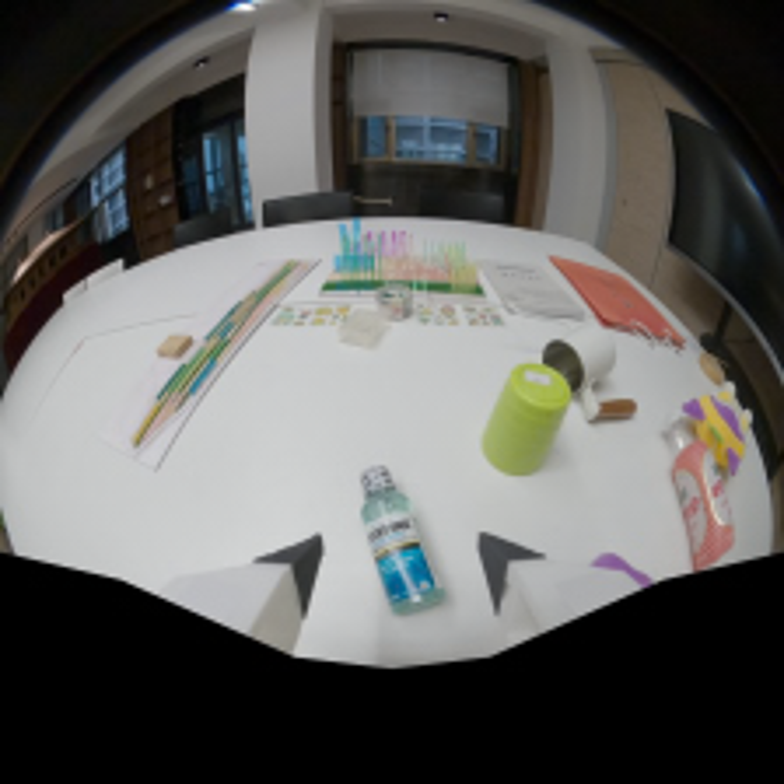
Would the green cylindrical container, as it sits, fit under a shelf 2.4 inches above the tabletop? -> No
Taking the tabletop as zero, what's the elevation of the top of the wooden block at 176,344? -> ~0.6 inches
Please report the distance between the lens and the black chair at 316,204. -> ~48.9 inches
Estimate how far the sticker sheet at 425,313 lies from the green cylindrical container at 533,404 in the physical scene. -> ~12.0 inches
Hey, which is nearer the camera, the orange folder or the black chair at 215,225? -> The orange folder
